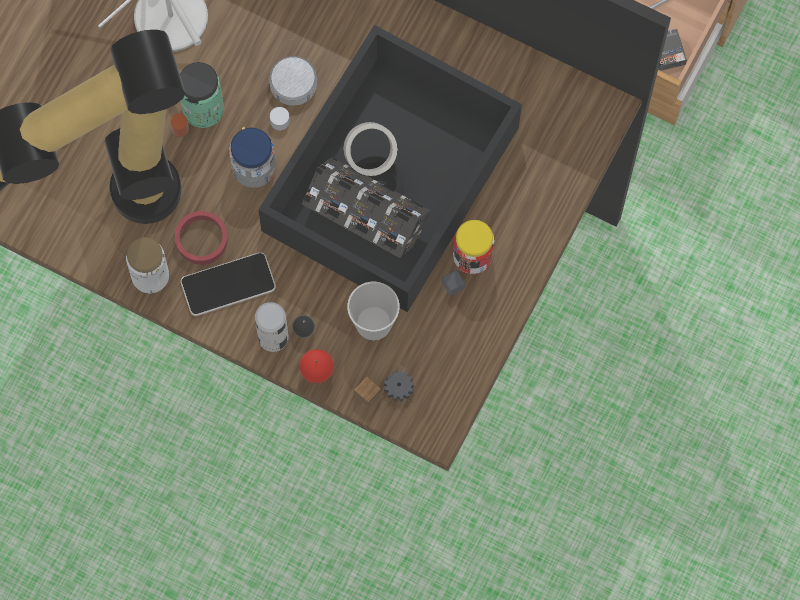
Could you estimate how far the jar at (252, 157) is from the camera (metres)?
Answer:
4.91
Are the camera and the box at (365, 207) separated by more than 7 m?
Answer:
No.
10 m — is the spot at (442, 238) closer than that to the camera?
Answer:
Yes.
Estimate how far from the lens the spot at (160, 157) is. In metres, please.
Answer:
4.82
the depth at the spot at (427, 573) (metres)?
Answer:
5.54
